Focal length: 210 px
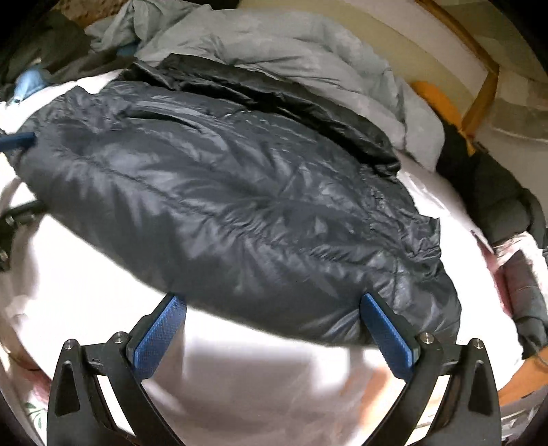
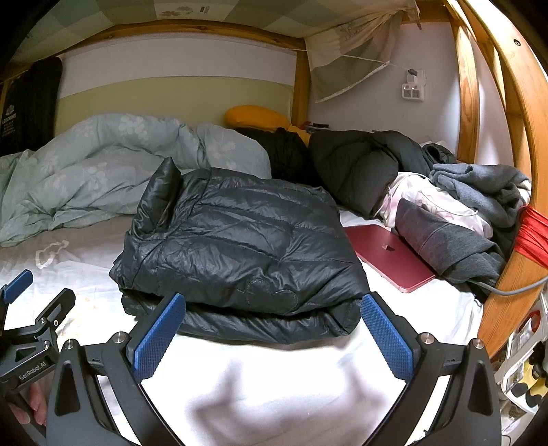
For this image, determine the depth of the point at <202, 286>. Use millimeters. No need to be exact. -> Measured from the camera, the point at <202, 286> is 164 millimetres away.
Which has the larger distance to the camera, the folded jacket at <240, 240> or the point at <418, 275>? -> Checking the folded jacket at <240, 240> against the point at <418, 275>, the farther from the camera turns out to be the point at <418, 275>.
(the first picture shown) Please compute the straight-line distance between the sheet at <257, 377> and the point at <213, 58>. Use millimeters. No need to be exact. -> Between the sheet at <257, 377> and the point at <213, 58>, the distance is 696 millimetres.
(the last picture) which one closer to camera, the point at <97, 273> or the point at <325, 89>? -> Comparing how far the point at <97, 273> and the point at <325, 89> are from the camera, the nearer is the point at <97, 273>.
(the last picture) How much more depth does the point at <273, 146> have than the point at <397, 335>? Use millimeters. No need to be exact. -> Relative to the camera, the point at <273, 146> is deeper than the point at <397, 335> by 754 millimetres.
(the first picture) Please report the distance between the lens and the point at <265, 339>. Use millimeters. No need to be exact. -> The depth of the point at <265, 339> is 103 millimetres.
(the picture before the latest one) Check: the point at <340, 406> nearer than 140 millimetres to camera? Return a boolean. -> True
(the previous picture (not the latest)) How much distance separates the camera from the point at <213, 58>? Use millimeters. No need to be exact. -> The camera sees the point at <213, 58> at a depth of 441 millimetres.
